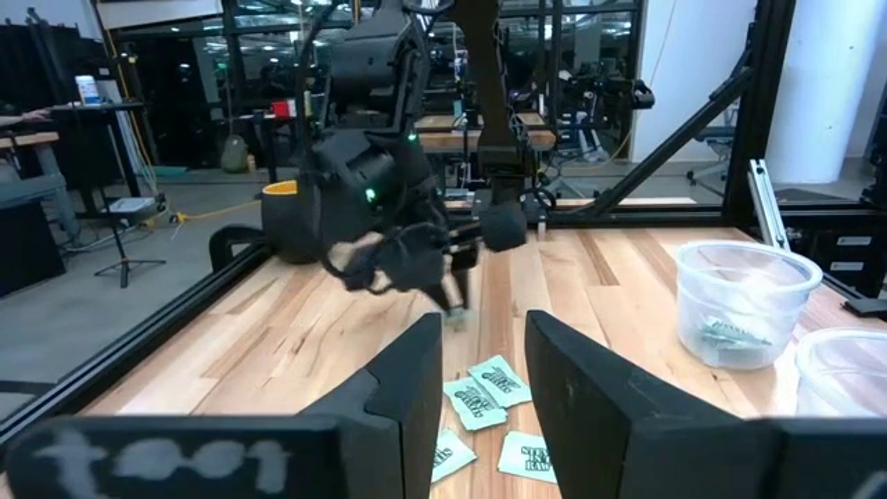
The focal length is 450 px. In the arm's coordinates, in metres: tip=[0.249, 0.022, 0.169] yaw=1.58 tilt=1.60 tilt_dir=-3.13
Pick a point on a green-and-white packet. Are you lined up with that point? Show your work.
Green-and-white packet: at (494, 374)
Where the gripper would land if it went straight down: below the image
Error right in the image ≈ 0.022 m
Error up in the image ≈ 0.237 m
Image right, in the arm's axes = (cos(yaw), sin(yaw)) = (cos(1.58), sin(1.58)) = (-0.009, 1.000)
Image up, in the arm's axes = (-sin(yaw), cos(yaw)) = (-1.000, -0.009)
Move = error right * image right + error up * image up = 0.022 * (-0.009, 1.000) + 0.237 * (-1.000, -0.009) = (-0.237, 0.020) m
New position = tip + move = (0.249, 0.022) + (-0.237, 0.020) = (0.012, 0.042) m
Distance to move = sqrt((-0.237)^2 + 0.020^2) = 0.238 m
Lined up (within 0.02 m)? 0.238 >= 0.02, so no
